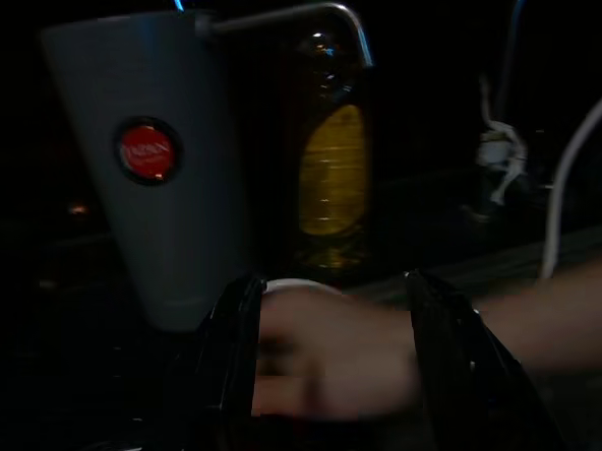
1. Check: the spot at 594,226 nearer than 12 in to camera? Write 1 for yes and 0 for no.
0
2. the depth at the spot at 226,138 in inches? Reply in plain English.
Close to 12.0 in.
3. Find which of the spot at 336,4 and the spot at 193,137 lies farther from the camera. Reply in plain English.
The spot at 193,137 is the more distant one.
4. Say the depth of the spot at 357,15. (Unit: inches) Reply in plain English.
It's 9.0 in away.
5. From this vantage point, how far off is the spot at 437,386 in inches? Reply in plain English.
Looks like 3.4 in.
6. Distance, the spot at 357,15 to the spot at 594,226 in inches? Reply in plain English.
They're about 17.4 in apart.
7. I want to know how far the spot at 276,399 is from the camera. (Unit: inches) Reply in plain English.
8.2 in, roughly.
